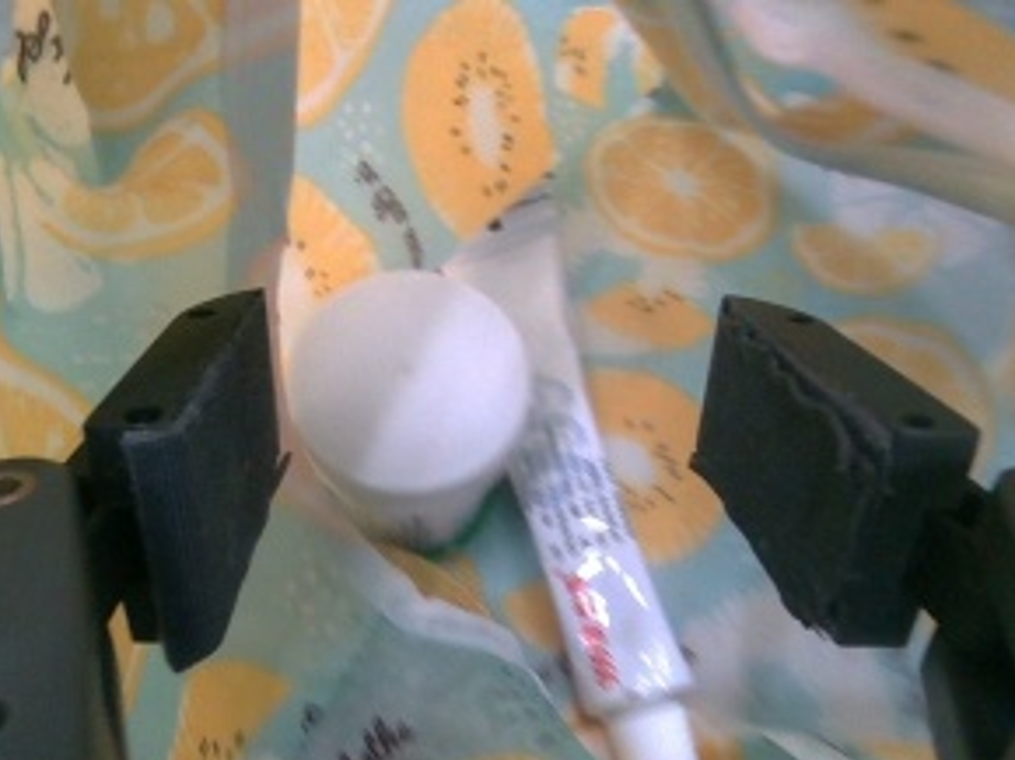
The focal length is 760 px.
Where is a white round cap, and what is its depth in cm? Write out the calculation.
Position in the image: (407, 397)
Endpoints: (340, 489), (478, 291)
Size in the image = sqrt((478 - 340)**2 + (489 - 291)**2) = 241 px
Physical size ~ 4.7 cm
Depth = focal length * physical size / size in the image = 760 * 4.7 / 241 = 14.8 cm
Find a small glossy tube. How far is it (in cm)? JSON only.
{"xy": [582, 579], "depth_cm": 15.3}
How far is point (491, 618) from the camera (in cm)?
15.4
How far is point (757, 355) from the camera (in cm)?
10.1
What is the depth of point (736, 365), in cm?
10.7
